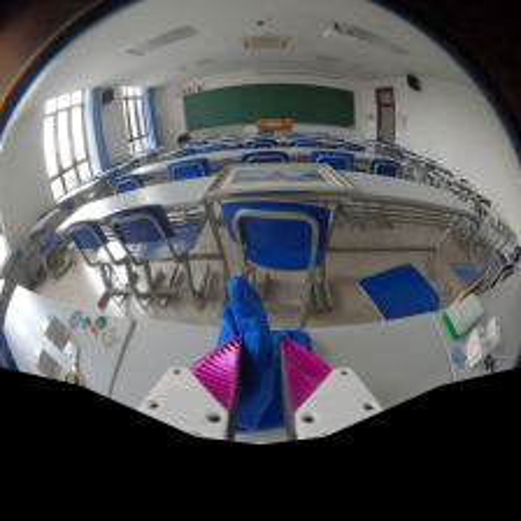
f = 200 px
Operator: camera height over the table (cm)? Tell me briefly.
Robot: The camera is at 29.6 cm.
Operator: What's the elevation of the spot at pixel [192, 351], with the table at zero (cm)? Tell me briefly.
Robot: It's 0.0 cm up.
